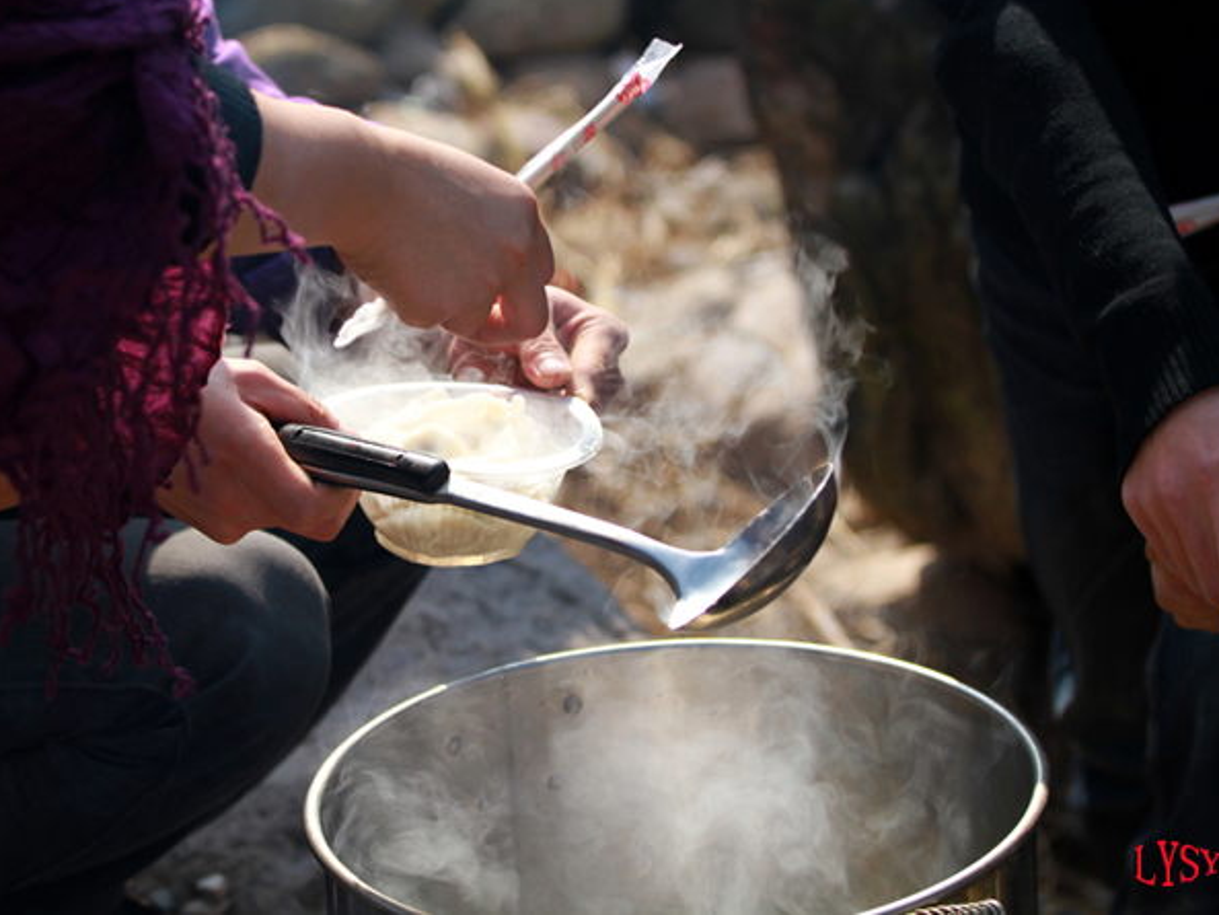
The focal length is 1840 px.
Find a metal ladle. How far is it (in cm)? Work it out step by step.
Position in the image: (681, 568)
Opposite edges: (282, 441), (804, 568)
Apparent span = √((804 - 282)² + (568 - 441)²) = 537 px
Physical span ≈ 27.0 cm
Distance from the camera = focal length · physical span / apparent span = 1840 · 27.0 / 537 = 92.5 cm
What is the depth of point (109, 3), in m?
0.801
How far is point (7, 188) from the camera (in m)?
0.788
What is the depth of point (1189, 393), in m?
0.940
